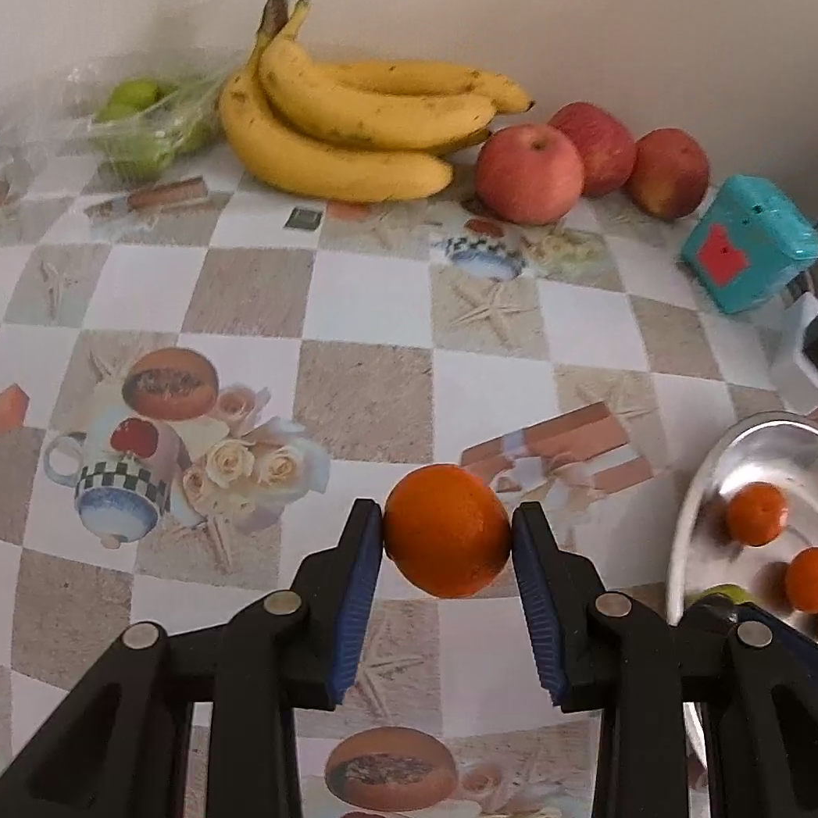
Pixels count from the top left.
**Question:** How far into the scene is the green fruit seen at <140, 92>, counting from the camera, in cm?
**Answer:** Around 28.1 cm.

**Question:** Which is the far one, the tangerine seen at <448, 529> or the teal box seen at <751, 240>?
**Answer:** That would be the teal box.

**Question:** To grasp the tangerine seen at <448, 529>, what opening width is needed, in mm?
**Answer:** About 35 mm, judging by the image.

